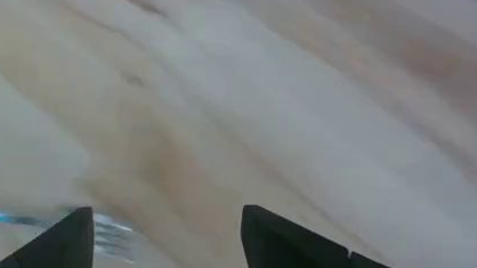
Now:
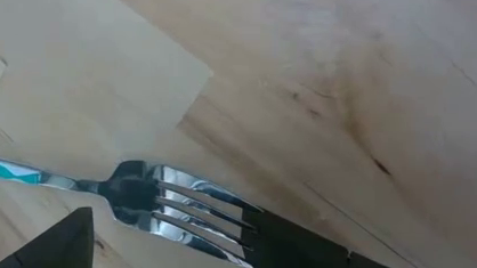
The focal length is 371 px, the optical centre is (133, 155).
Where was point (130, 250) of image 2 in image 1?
hidden
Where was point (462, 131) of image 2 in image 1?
[207, 192]
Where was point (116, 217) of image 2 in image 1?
hidden
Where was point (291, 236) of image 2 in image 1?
on the gripper
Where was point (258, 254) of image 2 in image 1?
on the gripper
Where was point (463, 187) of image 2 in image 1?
[208, 216]
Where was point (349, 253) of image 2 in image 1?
on the gripper
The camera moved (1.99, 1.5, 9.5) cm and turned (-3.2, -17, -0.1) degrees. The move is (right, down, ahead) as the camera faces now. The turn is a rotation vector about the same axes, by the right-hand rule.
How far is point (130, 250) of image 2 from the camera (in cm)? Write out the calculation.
In image 1: hidden, so can't triangulate
Estimated depth: about 12.9 cm
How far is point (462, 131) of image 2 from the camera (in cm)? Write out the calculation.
In image 1: (207, 192)
Lens distortion: too large to triangulate
Estimated depth: about 8.5 cm
